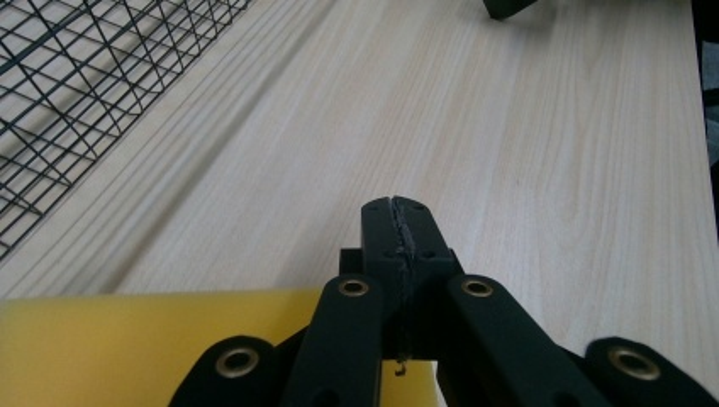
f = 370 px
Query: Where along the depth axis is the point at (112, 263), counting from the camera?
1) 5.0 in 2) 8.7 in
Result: 1)
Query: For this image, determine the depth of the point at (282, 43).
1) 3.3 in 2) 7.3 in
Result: 2)
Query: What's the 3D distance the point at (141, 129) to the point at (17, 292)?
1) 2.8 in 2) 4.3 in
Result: 1)
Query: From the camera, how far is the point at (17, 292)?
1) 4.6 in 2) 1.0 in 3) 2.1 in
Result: 1)
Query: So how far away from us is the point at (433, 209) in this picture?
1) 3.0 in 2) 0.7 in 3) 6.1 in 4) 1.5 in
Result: 3)
